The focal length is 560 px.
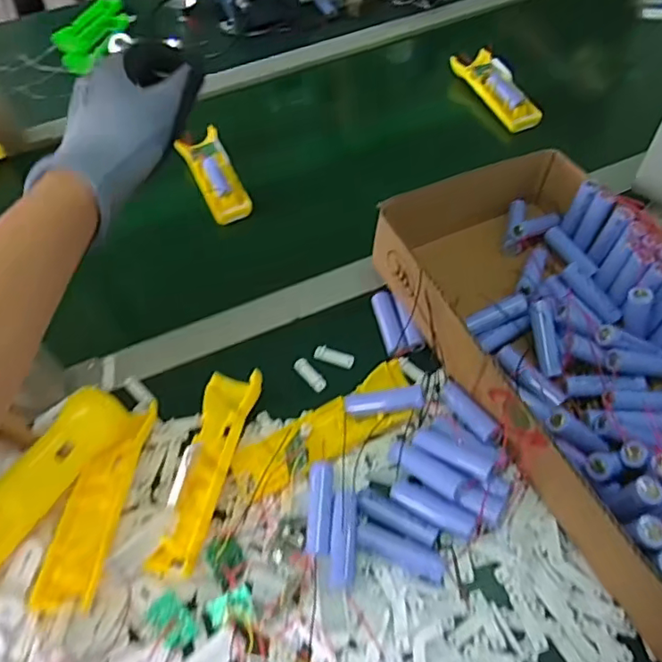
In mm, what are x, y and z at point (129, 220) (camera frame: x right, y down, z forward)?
(-367, -201, 1016)

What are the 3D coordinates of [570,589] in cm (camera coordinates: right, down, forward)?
(16.5, 17.8, 38.4)

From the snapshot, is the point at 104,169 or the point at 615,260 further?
the point at 615,260

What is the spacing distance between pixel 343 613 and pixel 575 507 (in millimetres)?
171

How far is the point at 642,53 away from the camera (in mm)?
795

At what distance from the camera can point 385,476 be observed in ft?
1.449

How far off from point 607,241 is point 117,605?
0.499m

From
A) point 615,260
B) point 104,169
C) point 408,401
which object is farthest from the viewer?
point 615,260

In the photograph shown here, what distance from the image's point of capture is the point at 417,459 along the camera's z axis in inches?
16.78

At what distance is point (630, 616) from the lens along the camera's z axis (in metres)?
0.363

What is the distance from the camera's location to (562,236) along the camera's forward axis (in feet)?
1.784

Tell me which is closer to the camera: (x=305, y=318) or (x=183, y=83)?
(x=183, y=83)

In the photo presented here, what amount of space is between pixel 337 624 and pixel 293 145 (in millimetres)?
838

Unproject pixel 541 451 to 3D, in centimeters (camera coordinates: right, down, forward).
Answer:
(14.3, 8.2, 38.0)

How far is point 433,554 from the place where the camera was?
40.2 cm

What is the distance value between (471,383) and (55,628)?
1.145 ft

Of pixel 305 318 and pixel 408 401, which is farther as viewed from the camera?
pixel 305 318

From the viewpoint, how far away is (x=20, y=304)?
0.918 ft

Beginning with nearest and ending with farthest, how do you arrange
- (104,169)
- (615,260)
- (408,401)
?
(104,169) → (408,401) → (615,260)

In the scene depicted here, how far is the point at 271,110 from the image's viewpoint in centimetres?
97.4

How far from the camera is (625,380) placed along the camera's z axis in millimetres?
452

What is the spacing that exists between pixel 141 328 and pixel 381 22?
0.675m

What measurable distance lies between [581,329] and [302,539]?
0.278 m
